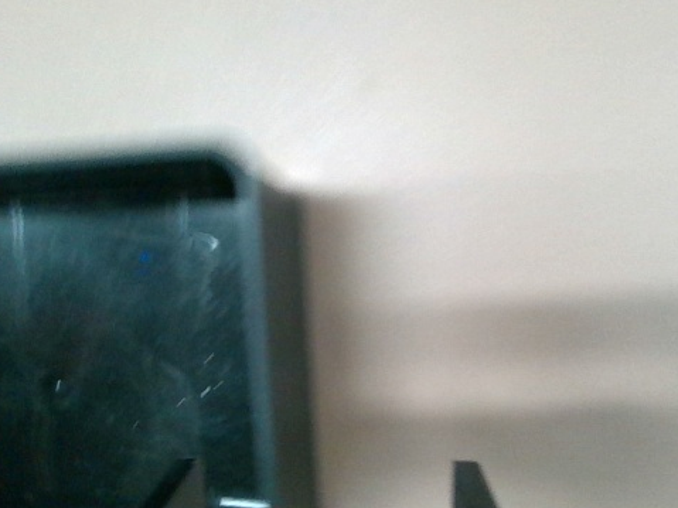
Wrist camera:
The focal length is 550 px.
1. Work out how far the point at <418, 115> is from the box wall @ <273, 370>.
141 millimeters.
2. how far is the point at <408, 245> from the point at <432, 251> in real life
12 millimeters.
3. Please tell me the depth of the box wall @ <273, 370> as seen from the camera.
217 millimeters.
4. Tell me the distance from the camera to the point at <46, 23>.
309 millimeters.
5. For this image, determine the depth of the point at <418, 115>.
270 millimeters.
